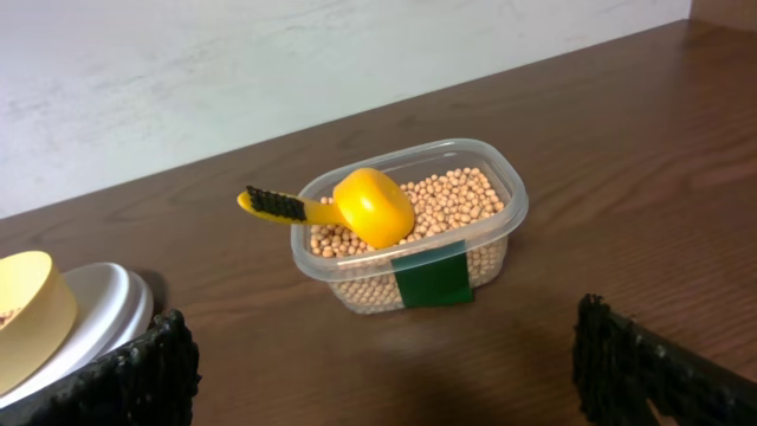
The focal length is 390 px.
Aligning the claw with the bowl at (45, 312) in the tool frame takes 23.0 centimeters to the left and 10.3 centimeters down.
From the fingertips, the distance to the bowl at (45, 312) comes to 28.7 centimeters.
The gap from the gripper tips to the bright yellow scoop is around 17.0 centimeters.
